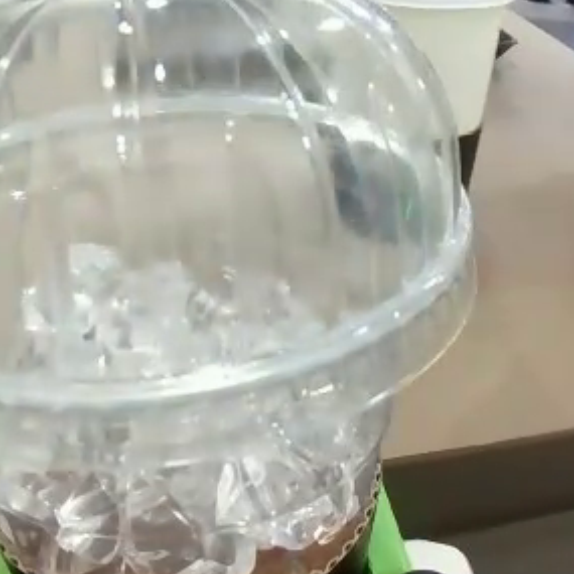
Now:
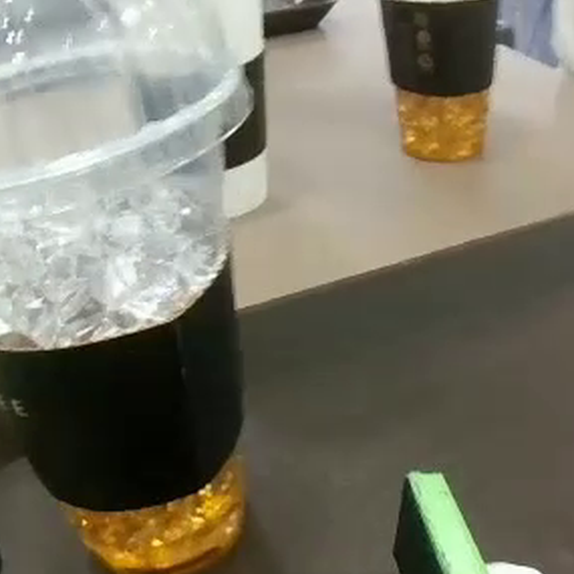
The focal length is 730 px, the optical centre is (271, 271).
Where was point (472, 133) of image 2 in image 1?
out of view
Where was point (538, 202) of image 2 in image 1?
out of view
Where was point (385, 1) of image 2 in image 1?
out of view
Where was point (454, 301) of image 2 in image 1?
out of view
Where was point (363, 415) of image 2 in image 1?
out of view
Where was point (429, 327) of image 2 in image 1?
out of view
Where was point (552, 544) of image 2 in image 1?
out of view
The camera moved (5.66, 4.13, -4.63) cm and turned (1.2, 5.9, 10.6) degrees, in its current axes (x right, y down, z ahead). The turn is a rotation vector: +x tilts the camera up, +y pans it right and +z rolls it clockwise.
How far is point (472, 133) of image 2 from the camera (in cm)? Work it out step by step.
In image 1: out of view, so can't triangulate
Depth: about 44.5 cm
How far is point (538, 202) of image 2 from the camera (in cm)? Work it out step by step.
In image 1: out of view, so can't triangulate
Depth: about 39.9 cm
